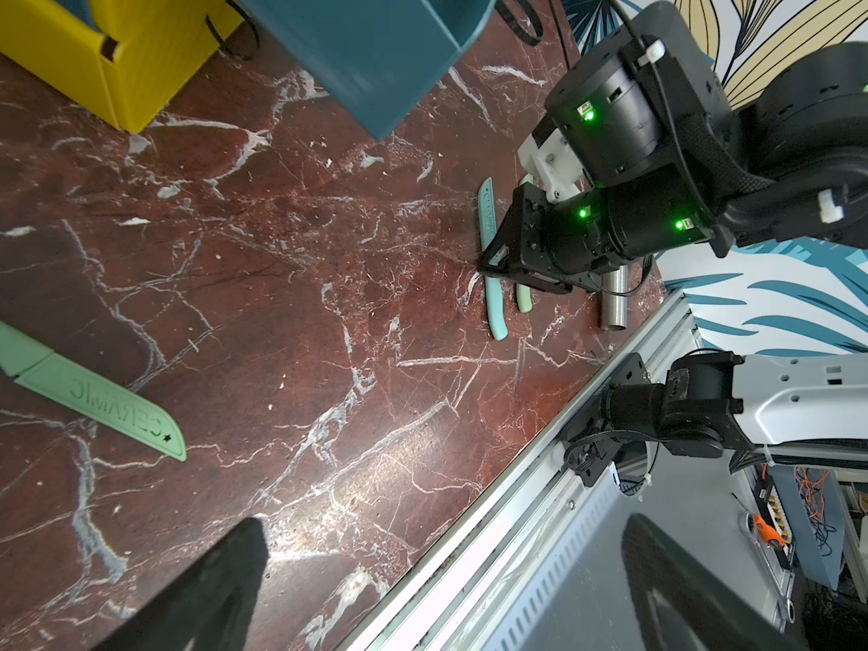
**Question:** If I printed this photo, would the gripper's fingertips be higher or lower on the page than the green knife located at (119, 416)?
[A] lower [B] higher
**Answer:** A

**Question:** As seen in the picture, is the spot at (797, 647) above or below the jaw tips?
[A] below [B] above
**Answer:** A

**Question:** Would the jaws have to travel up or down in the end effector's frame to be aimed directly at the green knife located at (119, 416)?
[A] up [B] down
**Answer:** B

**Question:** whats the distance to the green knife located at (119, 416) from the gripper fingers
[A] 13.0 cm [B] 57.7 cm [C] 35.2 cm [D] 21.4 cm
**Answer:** D

